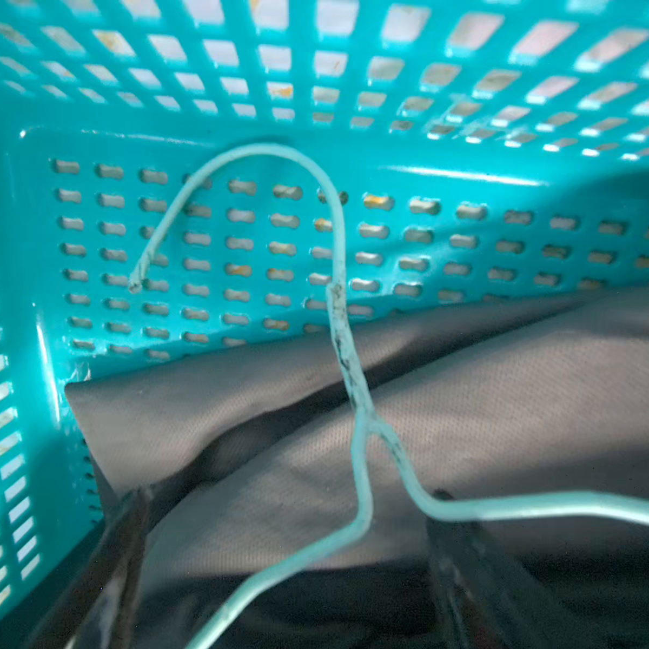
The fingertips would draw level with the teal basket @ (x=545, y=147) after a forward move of 5.2 cm.
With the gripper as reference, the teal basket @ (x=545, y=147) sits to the right.
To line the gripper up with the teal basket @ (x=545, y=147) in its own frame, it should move 7.7 cm to the right and 7.9 cm up.
